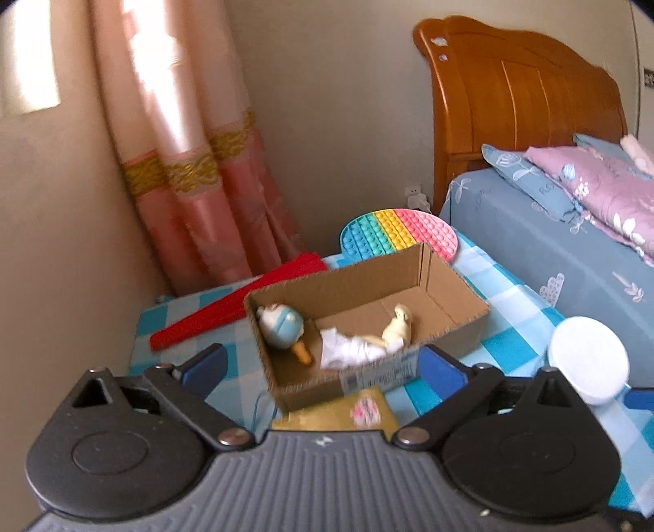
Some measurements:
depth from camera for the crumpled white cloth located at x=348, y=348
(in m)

0.289 m.

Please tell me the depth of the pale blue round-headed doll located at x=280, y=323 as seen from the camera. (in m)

0.317 m.

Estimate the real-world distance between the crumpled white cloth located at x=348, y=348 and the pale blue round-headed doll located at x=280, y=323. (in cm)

7.7 cm.

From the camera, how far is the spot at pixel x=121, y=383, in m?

0.078 m.

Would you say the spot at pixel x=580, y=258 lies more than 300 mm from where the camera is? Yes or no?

Yes.

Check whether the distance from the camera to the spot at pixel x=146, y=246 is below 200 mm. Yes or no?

No.

